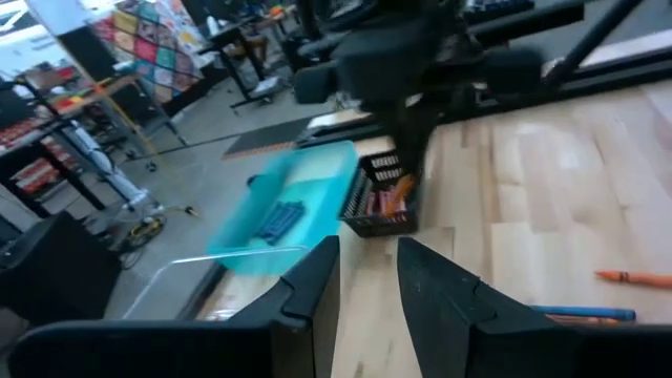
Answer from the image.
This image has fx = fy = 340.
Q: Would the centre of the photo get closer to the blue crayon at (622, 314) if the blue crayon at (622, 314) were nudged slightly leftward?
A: Yes
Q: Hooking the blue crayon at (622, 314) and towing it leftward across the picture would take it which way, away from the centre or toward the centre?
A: Toward the centre
